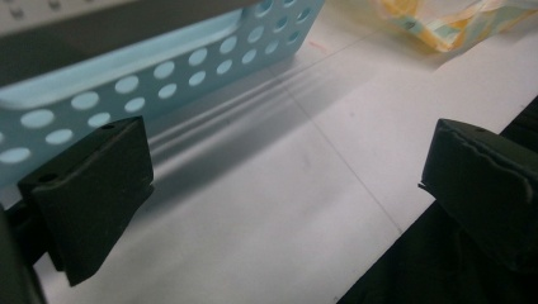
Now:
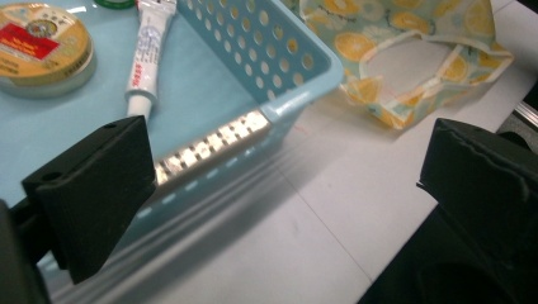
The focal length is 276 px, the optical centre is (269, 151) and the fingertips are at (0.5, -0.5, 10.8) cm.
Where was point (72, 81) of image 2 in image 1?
out of view
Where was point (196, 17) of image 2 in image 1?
out of view
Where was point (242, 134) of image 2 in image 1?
out of view
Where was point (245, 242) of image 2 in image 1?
[240, 175]
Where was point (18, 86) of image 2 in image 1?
out of view
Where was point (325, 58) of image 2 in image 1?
out of view
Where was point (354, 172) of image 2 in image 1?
[384, 102]
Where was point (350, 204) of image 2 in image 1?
[378, 138]
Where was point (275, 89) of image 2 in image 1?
out of view
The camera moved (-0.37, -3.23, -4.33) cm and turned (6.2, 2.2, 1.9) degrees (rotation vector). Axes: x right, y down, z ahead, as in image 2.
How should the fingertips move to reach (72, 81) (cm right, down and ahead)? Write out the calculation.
In image 1: out of view, so can't triangulate
Depth by eye: about 19.3 cm
Right of the camera: about -13.9 cm
Down from the camera: about -5.0 cm
From the fingertips = (right, down, depth) - fingertips = (-13.9, -5.0, 19.3) - (0.5, -0.5, 10.8) = (-14.4, -4.5, 8.5) cm
Would the fingertips close on that exact spot? no
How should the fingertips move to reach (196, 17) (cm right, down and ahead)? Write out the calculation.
In image 1: out of view, so can't triangulate
Depth by eye: about 24.4 cm
Right of the camera: about -6.5 cm
Down from the camera: about -12.0 cm
From the fingertips = (right, down, depth) - fingertips = (-6.5, -12.0, 24.4) - (0.5, -0.5, 10.8) = (-7.0, -11.5, 13.6) cm
Would the fingertips close on that exact spot? no
